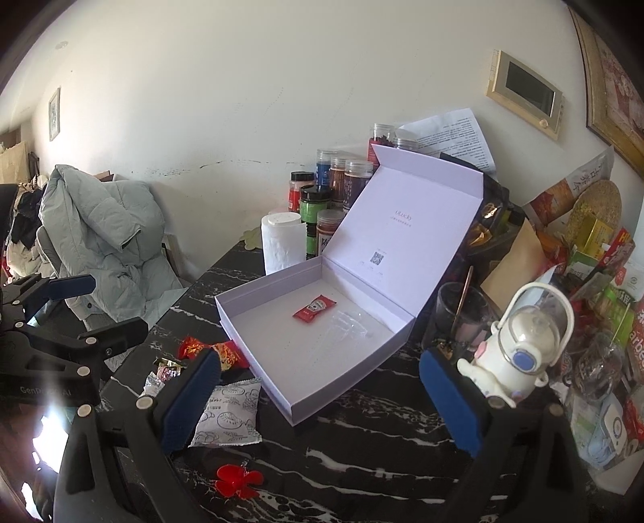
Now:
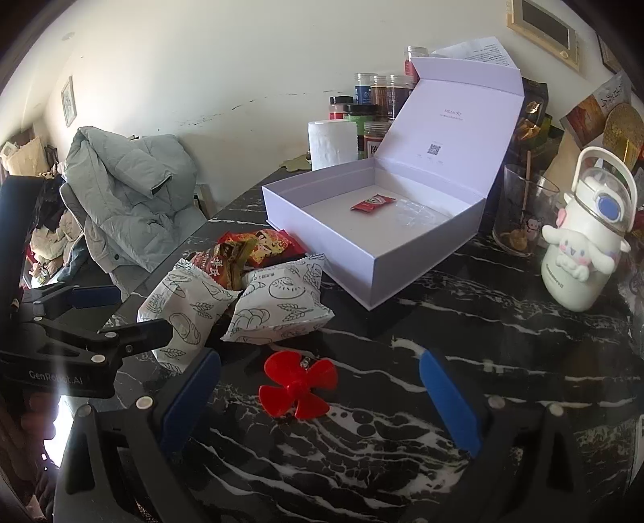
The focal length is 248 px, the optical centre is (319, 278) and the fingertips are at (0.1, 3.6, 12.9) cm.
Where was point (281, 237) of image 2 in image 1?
[229, 353]
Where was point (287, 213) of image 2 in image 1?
[233, 333]
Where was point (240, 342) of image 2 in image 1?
[201, 446]
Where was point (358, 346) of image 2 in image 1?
[281, 453]
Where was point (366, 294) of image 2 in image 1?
[289, 417]
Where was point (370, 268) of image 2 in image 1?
[289, 408]
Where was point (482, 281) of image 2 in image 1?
[395, 398]
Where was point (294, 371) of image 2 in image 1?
[236, 476]
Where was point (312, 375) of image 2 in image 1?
[247, 478]
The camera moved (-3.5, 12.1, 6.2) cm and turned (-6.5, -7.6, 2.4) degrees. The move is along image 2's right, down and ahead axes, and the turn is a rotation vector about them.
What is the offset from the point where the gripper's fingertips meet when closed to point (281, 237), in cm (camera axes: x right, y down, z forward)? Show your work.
In image 1: (229, 353)
Lens distortion: too large to triangulate
Depth by eye ≈ 28.7 cm
Right of the camera ≈ -4.4 cm
Down from the camera ≈ -4.9 cm
Offset = (right, down, depth) - fingertips = (-4.4, -4.9, 28.7) - (0.1, 3.6, 12.9) = (-4.5, -8.5, 15.8) cm
Between the fingers? no
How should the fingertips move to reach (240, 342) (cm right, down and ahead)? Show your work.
In image 1: (201, 446)
Lens distortion: too large to triangulate
Depth by eye ≈ 20.7 cm
Right of the camera ≈ -7.0 cm
Down from the camera ≈ 5.7 cm
Offset = (right, down, depth) - fingertips = (-7.0, 5.7, 20.7) - (0.1, 3.6, 12.9) = (-7.1, 2.1, 7.8) cm
Between the fingers? no
